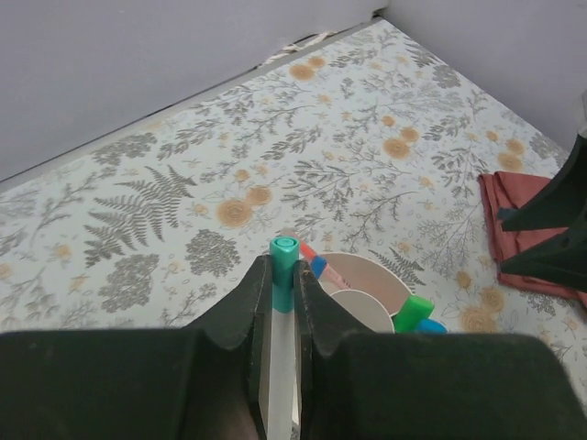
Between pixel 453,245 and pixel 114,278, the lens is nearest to pixel 114,278.
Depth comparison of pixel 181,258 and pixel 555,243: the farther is pixel 181,258.
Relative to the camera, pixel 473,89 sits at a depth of 0.626 meters.
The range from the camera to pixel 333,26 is 0.679 meters.
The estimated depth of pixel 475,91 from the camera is 0.623 meters.
